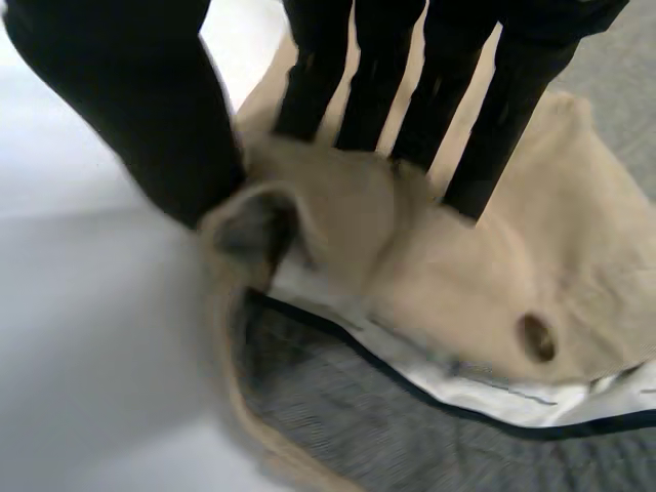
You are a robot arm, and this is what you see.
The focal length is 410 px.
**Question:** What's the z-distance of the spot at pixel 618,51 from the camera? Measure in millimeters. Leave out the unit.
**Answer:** 605

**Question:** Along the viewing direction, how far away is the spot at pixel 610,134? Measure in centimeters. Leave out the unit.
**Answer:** 63

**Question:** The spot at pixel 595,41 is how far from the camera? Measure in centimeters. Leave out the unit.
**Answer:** 62

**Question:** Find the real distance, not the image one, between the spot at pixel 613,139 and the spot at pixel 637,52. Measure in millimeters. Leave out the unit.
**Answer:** 125

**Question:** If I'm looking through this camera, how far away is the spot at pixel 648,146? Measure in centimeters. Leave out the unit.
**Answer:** 60

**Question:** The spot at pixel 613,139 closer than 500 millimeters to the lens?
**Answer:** no

